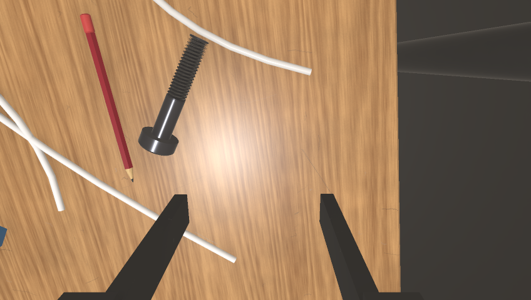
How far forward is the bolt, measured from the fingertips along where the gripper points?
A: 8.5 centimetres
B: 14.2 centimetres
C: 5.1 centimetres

A

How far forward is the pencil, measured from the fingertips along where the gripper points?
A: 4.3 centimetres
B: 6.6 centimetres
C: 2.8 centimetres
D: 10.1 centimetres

D

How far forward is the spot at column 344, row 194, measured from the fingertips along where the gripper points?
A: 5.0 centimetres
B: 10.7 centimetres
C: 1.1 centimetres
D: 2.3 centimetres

B

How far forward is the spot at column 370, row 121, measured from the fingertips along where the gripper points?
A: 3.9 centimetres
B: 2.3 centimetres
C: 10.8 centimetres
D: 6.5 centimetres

C

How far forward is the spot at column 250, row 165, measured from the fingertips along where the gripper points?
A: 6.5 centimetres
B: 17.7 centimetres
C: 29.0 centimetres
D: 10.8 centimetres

D

